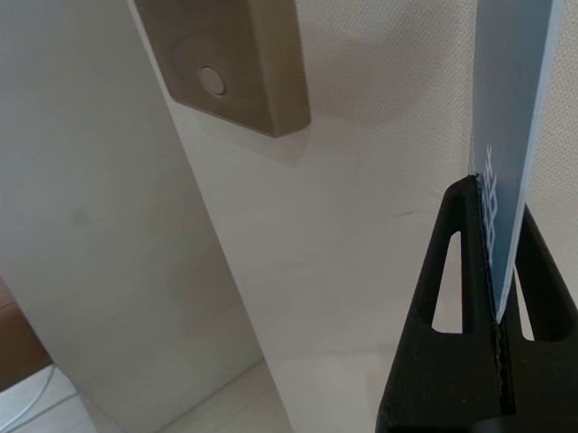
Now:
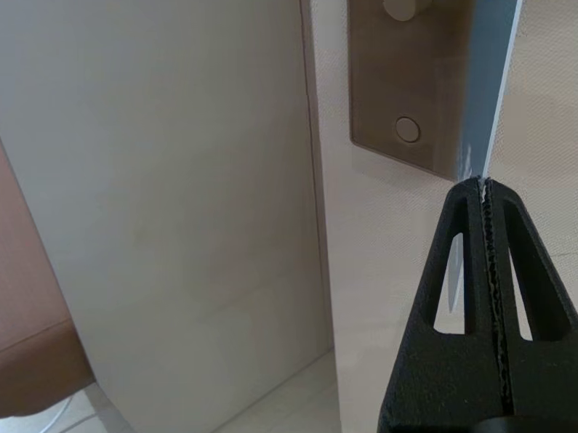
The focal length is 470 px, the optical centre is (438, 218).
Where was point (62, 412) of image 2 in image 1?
[41, 392]
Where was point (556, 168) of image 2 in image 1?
[376, 117]
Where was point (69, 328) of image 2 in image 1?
[15, 310]
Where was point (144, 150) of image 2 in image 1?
[72, 128]
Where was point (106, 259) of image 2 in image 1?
[47, 239]
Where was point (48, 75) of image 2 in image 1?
out of view
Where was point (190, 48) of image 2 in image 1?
[108, 19]
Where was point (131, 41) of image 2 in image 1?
[38, 13]
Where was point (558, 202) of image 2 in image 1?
[388, 155]
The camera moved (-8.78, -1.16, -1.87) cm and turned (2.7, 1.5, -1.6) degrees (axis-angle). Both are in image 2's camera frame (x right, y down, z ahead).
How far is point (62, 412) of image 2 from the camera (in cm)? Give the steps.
Match in image 1: (41, 392)
Lens distortion: too large to triangulate
Depth by eye ~ 91.1 cm
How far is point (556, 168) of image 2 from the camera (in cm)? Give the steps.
Match in image 1: (376, 117)
Lens distortion: small
Without the rotation = (376, 117) rotated by (-2.7, -1.5, 1.6) degrees = (367, 138)
Disparity in x = 367 - 556 = -189 px
Pixels from centre = 367 - 438 = -71 px
Depth = (focal length * move right - pixels from centre * move ahead) / disparity = (470 * (-8.78) - (-71) * (-1.87)) / (-189) = (-4126.6 - 132.77) / (-189) = -4259.37 / (-189) = 22.5 cm
